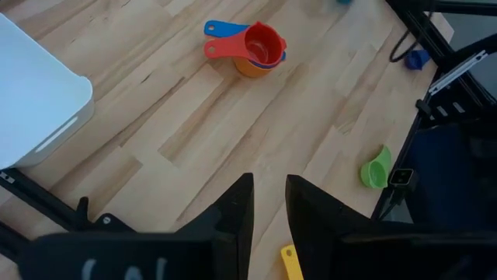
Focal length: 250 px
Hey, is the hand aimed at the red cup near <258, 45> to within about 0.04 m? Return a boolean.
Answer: false
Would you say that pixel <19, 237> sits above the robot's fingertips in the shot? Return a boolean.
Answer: false
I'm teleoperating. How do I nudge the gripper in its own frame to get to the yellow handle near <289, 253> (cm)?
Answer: right 5.8 cm / down 28.1 cm / forward 25.5 cm
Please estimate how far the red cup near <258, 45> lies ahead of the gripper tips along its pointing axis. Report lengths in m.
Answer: ~0.418 m
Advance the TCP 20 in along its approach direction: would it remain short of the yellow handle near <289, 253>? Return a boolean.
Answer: false
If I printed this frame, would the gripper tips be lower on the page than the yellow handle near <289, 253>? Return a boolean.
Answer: false
